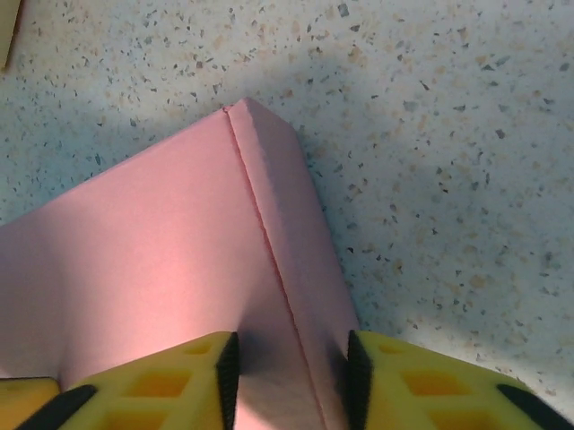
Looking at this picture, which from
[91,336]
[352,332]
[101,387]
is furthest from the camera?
[91,336]

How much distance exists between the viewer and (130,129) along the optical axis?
0.506 feet

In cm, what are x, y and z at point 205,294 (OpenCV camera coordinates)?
(-2.3, 2.1, 9.6)

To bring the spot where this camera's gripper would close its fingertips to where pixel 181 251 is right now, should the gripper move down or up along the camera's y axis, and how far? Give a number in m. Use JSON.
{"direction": "up", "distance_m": 0.025}

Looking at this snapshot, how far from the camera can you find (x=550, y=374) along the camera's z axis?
0.103m

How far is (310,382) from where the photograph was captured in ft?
0.281

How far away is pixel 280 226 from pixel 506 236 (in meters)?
0.069

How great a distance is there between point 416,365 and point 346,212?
6.1 centimetres

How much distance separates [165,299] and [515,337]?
10.5cm

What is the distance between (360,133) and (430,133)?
22 mm

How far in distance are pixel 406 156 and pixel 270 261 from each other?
0.192 ft

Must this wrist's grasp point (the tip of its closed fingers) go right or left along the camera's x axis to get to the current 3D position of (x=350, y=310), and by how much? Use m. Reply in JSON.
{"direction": "right", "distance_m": 0.019}

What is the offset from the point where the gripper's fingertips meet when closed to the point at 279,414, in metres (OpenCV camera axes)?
(-0.004, 0.016, -0.003)

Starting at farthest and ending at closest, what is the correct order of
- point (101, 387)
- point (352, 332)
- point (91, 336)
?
point (91, 336), point (352, 332), point (101, 387)

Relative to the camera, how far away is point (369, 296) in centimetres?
12.1

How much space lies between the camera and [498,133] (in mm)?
103

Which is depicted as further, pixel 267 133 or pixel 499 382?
pixel 267 133

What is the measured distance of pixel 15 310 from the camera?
12.9cm

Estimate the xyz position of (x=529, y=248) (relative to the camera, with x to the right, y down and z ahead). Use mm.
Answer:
(71, 9, 102)

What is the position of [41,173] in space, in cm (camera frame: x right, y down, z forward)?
(-12.6, -2.3, 17.8)

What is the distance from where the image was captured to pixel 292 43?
0.124 metres

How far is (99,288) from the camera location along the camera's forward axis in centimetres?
11.2

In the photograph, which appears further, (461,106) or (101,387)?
(461,106)

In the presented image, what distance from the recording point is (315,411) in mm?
85

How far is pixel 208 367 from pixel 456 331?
0.082 metres

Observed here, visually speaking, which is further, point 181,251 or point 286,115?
point 286,115

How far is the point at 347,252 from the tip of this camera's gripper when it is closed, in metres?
0.042
